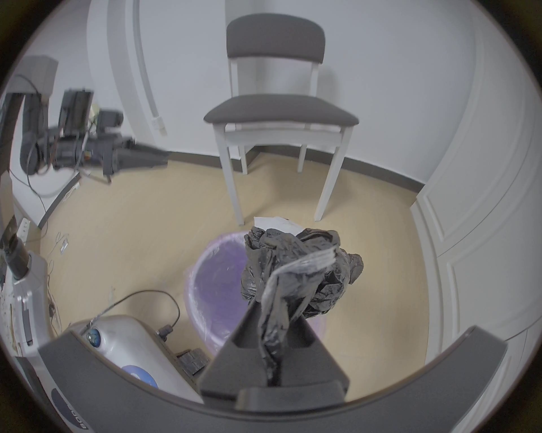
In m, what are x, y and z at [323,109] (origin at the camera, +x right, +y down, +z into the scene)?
(0.136, -0.276, 0.312)

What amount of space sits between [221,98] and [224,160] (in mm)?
445

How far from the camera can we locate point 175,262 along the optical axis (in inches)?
19.80

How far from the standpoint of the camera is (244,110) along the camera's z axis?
0.29 m

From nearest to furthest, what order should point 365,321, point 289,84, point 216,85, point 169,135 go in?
point 365,321 → point 216,85 → point 289,84 → point 169,135

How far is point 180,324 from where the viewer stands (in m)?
0.36

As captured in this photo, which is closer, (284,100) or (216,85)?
(284,100)

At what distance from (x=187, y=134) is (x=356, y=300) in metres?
1.19

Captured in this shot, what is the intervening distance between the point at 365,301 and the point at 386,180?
833 millimetres

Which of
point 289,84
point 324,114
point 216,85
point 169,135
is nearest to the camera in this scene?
point 324,114

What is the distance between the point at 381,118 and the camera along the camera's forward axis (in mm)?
585

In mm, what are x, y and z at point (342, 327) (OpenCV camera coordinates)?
(230, 353, 368)

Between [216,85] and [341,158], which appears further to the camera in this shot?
[216,85]

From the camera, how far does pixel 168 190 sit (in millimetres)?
770

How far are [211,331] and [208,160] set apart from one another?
0.93m

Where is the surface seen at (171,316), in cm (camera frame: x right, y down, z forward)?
(-33.5, 33.8, 37.6)

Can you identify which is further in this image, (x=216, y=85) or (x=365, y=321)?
(x=216, y=85)

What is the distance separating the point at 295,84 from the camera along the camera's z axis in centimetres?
62.2

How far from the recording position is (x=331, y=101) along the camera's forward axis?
24.87 inches

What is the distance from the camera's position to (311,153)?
90.7cm

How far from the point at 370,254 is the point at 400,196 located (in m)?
0.56

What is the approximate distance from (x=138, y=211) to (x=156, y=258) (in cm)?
38.2

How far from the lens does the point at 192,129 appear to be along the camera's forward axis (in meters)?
0.73
